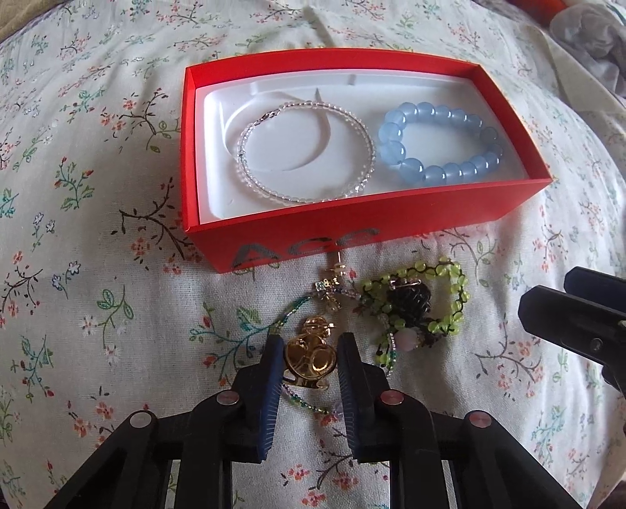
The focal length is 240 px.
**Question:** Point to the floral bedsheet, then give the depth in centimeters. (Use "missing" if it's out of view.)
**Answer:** column 98, row 274, 12.2 cm

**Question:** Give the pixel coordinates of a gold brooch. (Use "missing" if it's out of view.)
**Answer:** column 310, row 361

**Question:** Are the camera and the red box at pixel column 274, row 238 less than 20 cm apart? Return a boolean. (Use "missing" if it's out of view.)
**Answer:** True

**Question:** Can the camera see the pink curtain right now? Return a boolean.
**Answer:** False

